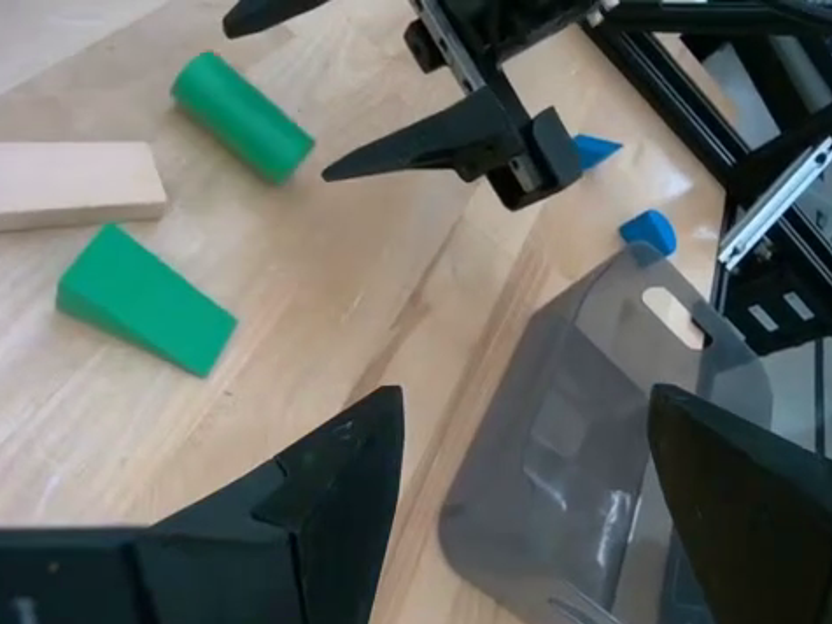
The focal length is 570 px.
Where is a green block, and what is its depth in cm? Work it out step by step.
Location: (121, 290)
Edge pixels: (77, 259), (213, 364)
Span in the image = √((213 - 77)² + (364 - 259)²) = 172 px
Real span ≈ 6.2 cm
Distance = focal length × real span / span in the image = 570 × 6.2 / 172 = 20.5 cm
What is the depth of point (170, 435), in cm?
21.9
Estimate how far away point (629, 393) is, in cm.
39.0
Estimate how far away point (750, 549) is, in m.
0.074
